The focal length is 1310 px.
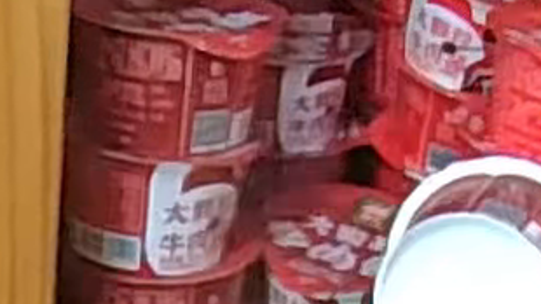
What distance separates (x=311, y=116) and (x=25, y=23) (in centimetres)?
18.8

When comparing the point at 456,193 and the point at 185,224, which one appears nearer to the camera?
the point at 456,193

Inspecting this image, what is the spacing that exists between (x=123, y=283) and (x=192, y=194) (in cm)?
3.8

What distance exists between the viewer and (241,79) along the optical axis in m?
0.410

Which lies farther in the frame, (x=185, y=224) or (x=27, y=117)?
(x=185, y=224)

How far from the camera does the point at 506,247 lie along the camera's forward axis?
1.140 ft

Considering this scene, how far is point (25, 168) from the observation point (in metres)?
0.364

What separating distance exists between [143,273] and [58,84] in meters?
0.087

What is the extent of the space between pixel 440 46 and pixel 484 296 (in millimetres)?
163

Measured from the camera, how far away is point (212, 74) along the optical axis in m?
0.400

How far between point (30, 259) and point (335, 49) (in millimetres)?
187

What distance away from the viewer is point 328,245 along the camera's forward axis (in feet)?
1.518

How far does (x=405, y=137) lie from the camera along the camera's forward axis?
52.1 centimetres

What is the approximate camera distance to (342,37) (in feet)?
1.736

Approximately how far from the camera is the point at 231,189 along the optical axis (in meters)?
0.422

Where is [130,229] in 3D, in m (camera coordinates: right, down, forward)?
(-0.043, 0.024, 0.414)

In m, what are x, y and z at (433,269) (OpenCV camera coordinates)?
(0.044, 0.032, 0.357)

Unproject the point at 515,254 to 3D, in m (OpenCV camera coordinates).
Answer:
(0.065, 0.027, 0.347)

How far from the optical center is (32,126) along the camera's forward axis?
36.0 cm

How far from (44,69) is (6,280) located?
2.47 inches
